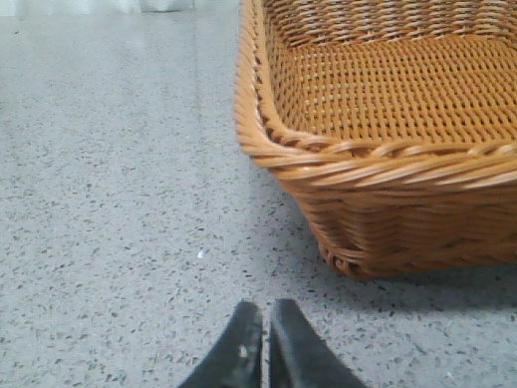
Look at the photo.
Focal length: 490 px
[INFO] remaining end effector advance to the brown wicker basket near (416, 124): 19.1 centimeters
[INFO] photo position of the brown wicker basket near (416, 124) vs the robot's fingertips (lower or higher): higher
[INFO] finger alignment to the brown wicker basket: right by 9.3 centimeters, up by 2.3 centimeters
